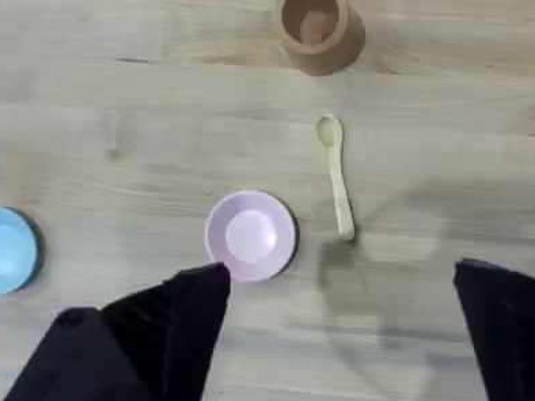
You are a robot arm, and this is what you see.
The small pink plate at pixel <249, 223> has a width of 8 centimeters.
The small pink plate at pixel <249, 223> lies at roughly 43 centimeters from the camera.
